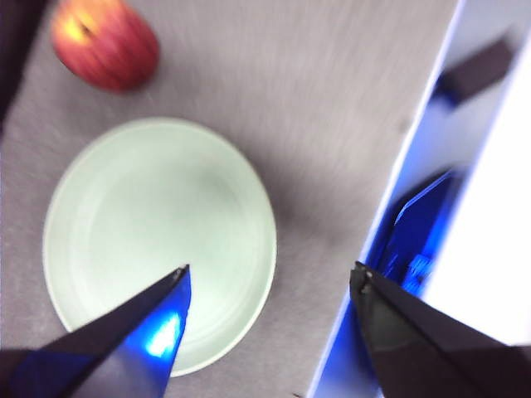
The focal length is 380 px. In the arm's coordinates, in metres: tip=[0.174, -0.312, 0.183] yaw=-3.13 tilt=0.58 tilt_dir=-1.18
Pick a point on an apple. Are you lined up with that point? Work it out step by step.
Apple: pixel (104, 41)
Going straight down, the gripper lands at: (324, 269)
Gap right in the picture ≈ -0.155 m
Gap up in the picture ≈ 0.175 m
Picture right, in the arm's axes = (cos(yaw), sin(yaw)) = (cos(-3.13), sin(-3.13)) = (-1.000, -0.012)
Picture up, in the arm's axes = (-sin(yaw), cos(yaw)) = (0.012, -1.000)
Move = gap right × picture right + gap up × picture up = -0.155 × (-1.000, -0.012) + 0.175 × (0.012, -1.000) = (0.157, -0.173) m
Goal = tip + move = (0.174, -0.312) + (0.157, -0.173) = (0.331, -0.485) m
Distance to move = √(0.157² + (-0.173)²) = 0.234 m
Lined up (within 0.02 m)? 0.234 ≥ 0.02, so no
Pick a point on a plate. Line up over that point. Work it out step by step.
Plate: pixel (161, 196)
Going straight down, the gripper lands at: (324, 269)
Gap right in the picture ≈ -0.138 m
Gap up in the picture ≈ 0.064 m
Picture right, in the arm's axes = (cos(yaw), sin(yaw)) = (cos(-3.13), sin(-3.13)) = (-1.000, -0.012)
Picture up, in the arm's axes = (-sin(yaw), cos(yaw)) = (0.012, -1.000)
Move = gap right × picture right + gap up × picture up = -0.138 × (-1.000, -0.012) + 0.064 × (0.012, -1.000) = (0.139, -0.062) m
Goal = tip + move = (0.174, -0.312) + (0.139, -0.062) = (0.313, -0.374) m
Distance to move = √(0.139² + (-0.062)²) = 0.152 m
Already lined up (within 0.02 m)? 0.152 ≥ 0.02, so no
